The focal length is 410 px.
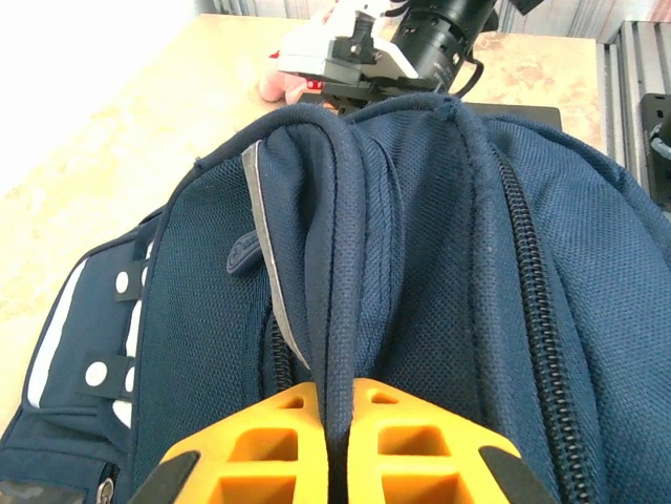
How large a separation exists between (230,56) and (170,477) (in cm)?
74.5

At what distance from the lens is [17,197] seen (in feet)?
1.717

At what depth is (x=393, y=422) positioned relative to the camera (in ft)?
0.232

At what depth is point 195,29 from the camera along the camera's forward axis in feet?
2.505

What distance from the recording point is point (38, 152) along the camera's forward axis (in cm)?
57.9

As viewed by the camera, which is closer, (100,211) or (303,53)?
(303,53)

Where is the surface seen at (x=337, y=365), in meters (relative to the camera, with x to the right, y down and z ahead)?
(0.001, 0.020, 0.073)

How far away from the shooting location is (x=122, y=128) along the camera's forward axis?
1.946 ft

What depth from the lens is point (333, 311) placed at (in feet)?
0.252

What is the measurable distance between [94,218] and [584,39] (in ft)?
2.433

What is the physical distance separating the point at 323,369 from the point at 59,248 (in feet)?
1.637

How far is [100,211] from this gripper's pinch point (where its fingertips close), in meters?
0.497

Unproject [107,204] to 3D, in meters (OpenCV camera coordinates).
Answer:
(-0.275, -0.058, 0.501)

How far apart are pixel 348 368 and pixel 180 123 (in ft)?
1.952

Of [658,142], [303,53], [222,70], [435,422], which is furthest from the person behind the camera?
[222,70]

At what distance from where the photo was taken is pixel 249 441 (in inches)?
2.77

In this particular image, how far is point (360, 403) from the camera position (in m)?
0.078

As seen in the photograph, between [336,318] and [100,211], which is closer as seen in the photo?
[336,318]

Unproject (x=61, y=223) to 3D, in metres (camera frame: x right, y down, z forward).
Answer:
(-0.324, -0.035, 0.488)

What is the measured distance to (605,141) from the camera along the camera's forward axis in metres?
0.491

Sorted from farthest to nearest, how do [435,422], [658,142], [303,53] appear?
[658,142]
[303,53]
[435,422]

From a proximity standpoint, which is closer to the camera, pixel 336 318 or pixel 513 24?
pixel 336 318

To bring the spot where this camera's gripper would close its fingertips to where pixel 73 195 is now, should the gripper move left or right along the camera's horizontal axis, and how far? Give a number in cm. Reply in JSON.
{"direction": "left", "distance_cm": 32.8}

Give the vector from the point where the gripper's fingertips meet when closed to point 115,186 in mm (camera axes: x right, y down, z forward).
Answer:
(-276, -118, 425)

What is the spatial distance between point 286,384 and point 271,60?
1.762 feet

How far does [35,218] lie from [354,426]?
1.863ft

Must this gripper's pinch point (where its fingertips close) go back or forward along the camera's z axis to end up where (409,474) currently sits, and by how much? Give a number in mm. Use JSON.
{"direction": "back", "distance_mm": 35}
